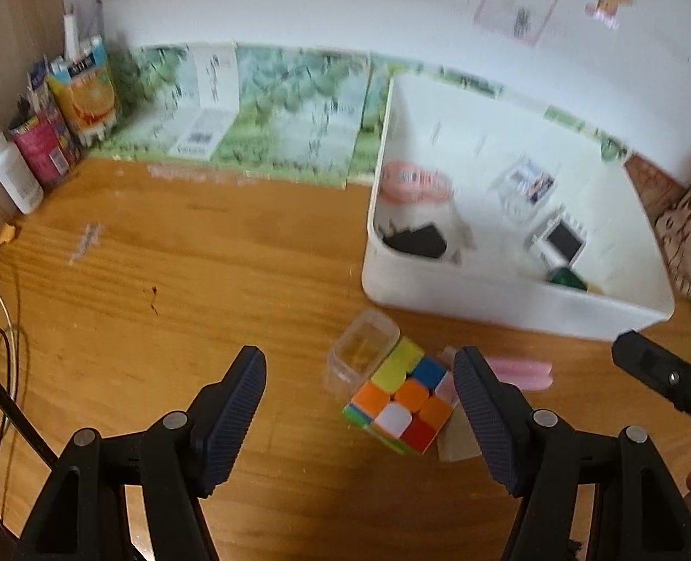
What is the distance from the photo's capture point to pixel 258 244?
29.4 centimetres

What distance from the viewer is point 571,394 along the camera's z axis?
0.839 feet

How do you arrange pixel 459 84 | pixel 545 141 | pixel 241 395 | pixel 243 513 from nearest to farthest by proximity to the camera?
pixel 241 395 < pixel 243 513 < pixel 459 84 < pixel 545 141

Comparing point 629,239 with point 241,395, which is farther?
point 629,239

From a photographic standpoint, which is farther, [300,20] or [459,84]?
[459,84]

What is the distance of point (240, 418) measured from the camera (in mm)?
92

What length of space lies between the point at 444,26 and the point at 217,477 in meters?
0.376

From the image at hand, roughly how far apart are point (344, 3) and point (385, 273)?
269 mm

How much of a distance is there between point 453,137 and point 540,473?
0.392 meters

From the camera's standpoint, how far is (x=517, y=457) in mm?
66

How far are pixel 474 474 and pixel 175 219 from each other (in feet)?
1.133

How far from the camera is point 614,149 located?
0.316m

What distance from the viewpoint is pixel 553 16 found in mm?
211

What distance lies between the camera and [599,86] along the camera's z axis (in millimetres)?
258

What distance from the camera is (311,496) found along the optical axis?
203 mm

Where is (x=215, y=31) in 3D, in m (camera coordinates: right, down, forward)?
(-0.149, -0.274, 0.281)

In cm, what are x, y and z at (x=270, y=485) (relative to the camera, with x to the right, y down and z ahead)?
(-5.4, 14.5, 20.4)

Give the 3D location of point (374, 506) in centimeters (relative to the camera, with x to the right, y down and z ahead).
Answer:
(1.9, 16.3, 20.4)

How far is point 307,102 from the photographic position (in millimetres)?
362

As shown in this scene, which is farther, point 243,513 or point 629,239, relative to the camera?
point 629,239

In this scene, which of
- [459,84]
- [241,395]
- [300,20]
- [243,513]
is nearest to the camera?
[241,395]

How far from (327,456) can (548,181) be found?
1.209 feet

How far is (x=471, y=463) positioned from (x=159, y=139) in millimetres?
469
